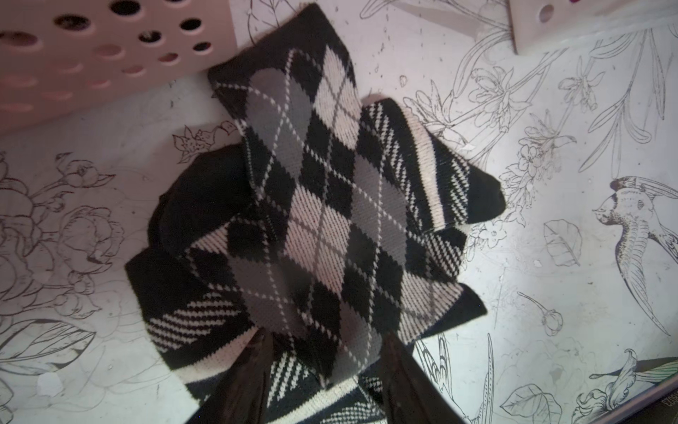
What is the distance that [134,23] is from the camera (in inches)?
3.00

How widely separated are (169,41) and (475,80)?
0.176m

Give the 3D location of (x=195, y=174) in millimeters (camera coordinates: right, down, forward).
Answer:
(-56, -13, 102)

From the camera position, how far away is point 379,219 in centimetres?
12.1

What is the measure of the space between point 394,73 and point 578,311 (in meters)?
0.232

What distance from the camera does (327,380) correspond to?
104 mm

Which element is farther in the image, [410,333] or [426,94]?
[426,94]

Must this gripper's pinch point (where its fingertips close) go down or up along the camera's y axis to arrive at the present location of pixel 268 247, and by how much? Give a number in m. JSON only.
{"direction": "up", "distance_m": 0.034}

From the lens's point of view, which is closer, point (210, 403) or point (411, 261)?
point (210, 403)

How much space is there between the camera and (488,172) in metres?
0.167

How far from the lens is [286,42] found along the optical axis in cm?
11.5

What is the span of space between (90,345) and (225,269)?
90 millimetres

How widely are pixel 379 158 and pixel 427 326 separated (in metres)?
0.081

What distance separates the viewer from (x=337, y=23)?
5.48 inches

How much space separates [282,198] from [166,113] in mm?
76

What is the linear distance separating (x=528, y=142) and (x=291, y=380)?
213 millimetres

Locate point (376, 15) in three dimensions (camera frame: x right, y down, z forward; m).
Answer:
(0.030, -0.109, 0.144)

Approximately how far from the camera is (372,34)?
0.144m

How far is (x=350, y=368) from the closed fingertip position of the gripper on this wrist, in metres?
0.023

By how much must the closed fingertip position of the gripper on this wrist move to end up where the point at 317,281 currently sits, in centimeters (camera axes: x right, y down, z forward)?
(-0.5, -1.8, 1.5)

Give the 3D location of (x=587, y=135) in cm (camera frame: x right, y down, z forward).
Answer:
(20.2, -5.3, 18.4)

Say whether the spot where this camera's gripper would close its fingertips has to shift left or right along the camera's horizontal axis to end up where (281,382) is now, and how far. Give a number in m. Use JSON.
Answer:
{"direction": "left", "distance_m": 0.022}

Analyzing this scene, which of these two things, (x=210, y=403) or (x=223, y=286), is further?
(x=223, y=286)

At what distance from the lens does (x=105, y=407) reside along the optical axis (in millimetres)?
125

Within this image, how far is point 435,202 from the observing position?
0.140 m

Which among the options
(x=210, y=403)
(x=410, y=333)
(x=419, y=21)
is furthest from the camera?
(x=419, y=21)

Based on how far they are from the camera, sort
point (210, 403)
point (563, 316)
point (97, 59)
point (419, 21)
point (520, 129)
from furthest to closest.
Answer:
point (563, 316) > point (520, 129) > point (419, 21) > point (97, 59) > point (210, 403)
